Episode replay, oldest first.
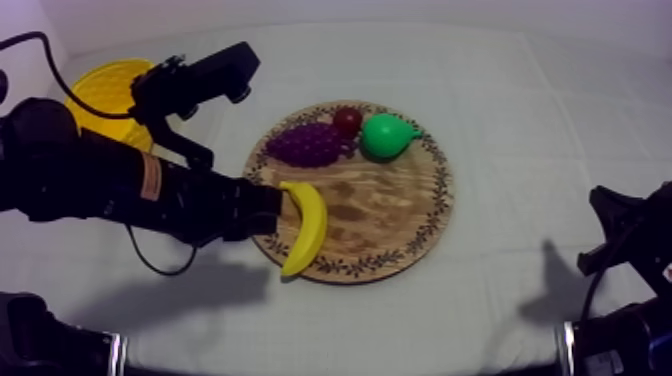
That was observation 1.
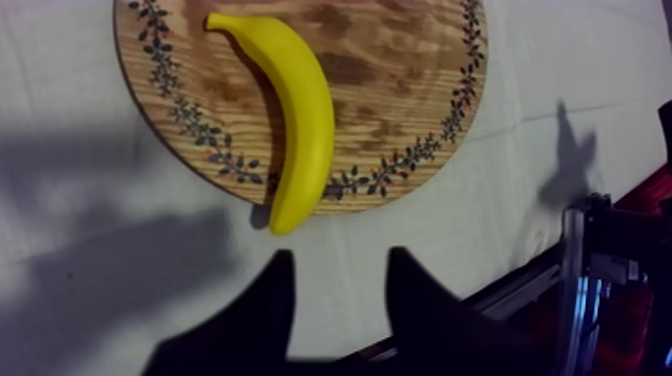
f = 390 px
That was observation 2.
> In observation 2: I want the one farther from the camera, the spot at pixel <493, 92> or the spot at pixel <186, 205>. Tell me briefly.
The spot at pixel <493, 92>, by depth.
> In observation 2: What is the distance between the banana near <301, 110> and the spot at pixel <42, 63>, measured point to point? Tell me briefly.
Around 19.3 centimetres, point to point.
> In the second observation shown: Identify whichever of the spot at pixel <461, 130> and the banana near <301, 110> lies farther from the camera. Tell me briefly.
I'd go with the spot at pixel <461, 130>.
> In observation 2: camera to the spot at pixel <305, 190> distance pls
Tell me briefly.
Approximately 25.3 centimetres.
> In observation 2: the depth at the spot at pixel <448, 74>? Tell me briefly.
Estimated at 33.4 centimetres.
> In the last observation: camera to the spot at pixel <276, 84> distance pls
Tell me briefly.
25.6 centimetres or so.
